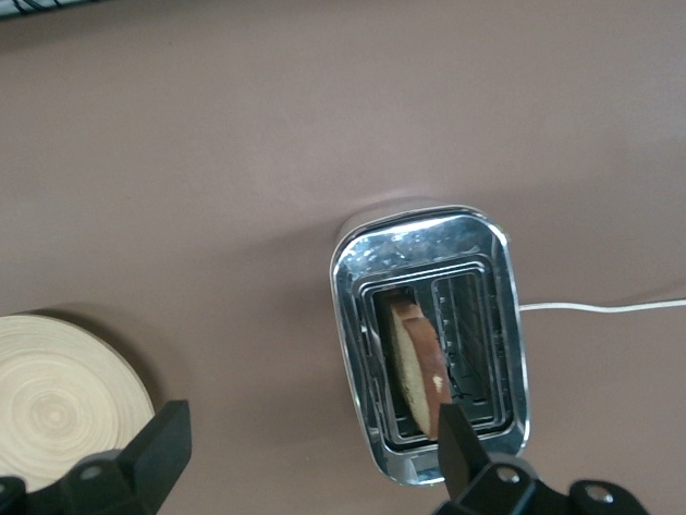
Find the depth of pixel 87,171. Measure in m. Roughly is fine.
0.52
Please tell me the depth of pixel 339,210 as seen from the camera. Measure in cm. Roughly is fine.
52
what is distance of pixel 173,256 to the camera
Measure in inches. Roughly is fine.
21
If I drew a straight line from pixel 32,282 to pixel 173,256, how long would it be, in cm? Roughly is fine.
19
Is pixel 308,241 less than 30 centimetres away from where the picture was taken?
nope
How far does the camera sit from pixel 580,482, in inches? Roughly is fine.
4
